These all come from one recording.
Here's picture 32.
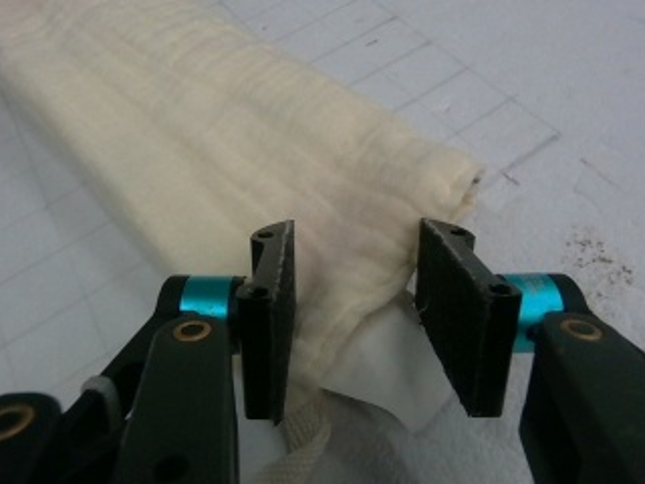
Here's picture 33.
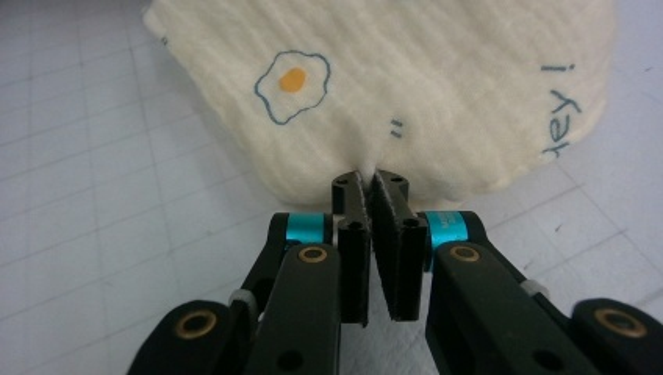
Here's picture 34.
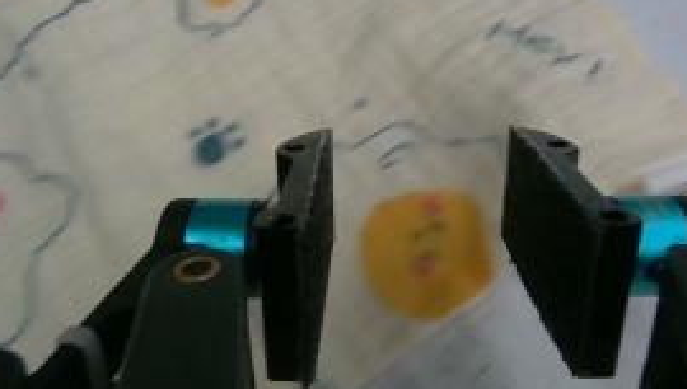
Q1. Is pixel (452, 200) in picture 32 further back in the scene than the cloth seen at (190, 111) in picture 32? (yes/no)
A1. no

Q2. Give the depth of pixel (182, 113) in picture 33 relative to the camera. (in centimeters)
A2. 15.2 centimeters

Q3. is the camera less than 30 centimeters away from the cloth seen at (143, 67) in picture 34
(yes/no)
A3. yes

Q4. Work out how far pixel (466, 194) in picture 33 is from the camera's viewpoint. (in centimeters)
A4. 11.0 centimeters

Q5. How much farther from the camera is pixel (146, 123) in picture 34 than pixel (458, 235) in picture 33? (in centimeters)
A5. 8.5 centimeters

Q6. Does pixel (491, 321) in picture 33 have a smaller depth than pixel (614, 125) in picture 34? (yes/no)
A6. yes

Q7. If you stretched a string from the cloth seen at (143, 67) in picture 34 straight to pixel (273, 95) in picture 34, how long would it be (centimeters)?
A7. 4.3 centimeters

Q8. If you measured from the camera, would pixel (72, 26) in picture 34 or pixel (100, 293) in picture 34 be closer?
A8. pixel (100, 293) in picture 34

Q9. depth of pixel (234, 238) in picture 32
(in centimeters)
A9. 11.3 centimeters

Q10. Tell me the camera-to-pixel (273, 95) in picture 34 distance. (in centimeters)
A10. 16.4 centimeters

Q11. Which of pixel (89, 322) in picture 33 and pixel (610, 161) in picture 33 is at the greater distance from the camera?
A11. pixel (610, 161) in picture 33

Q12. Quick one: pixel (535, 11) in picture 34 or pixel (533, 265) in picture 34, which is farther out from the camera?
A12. pixel (535, 11) in picture 34

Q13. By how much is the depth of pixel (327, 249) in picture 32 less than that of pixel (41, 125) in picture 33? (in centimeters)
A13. 4.3 centimeters

